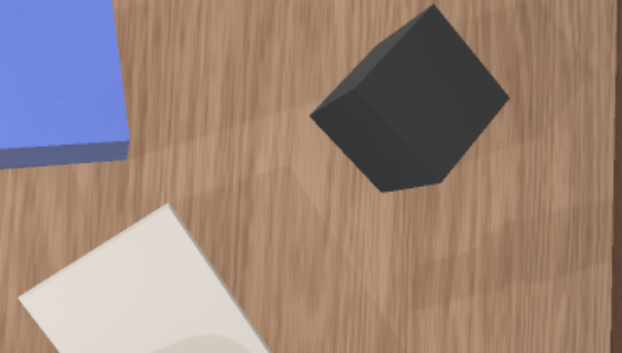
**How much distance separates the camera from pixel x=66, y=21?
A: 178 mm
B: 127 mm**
B

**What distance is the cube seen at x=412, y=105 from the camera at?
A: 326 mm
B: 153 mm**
B

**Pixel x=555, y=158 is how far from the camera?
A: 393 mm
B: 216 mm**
B

